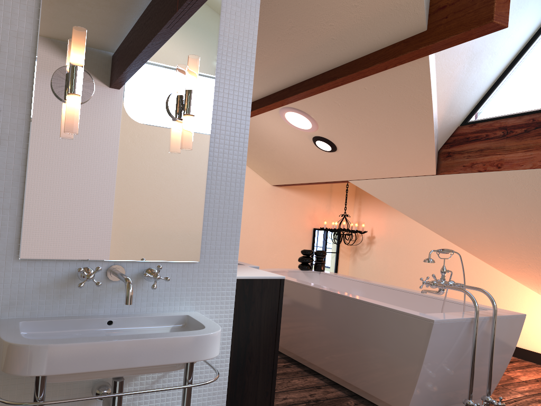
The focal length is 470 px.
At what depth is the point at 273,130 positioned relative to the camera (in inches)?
173

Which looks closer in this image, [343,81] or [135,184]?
[135,184]

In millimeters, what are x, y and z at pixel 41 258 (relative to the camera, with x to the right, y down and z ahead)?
(-734, 117, 1501)

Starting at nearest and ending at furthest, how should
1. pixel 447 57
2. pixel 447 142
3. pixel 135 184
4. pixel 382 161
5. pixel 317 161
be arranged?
pixel 135 184
pixel 447 57
pixel 447 142
pixel 382 161
pixel 317 161

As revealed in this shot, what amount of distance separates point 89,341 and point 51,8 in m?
1.06

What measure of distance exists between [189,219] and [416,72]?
1.72 meters

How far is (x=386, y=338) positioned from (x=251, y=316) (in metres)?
0.98

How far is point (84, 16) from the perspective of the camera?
1.56m

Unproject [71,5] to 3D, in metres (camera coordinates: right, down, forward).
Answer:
(-0.65, -0.71, 1.54)

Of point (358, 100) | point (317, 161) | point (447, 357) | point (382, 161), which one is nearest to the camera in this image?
point (447, 357)

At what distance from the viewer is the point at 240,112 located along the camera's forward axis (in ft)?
6.06

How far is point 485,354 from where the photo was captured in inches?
109

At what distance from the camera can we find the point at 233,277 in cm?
186

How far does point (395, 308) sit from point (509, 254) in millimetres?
1389

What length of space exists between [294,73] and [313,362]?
208cm

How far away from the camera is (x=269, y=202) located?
5.88 meters

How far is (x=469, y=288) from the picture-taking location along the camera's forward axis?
279cm

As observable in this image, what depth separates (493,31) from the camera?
2.13 meters

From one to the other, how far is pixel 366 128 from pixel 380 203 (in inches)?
106

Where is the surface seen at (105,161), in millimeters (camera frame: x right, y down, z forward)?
(-559, -204, 1585)

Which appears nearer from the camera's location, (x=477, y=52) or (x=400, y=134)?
(x=477, y=52)

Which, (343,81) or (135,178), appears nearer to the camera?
(135,178)

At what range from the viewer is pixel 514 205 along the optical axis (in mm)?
3233
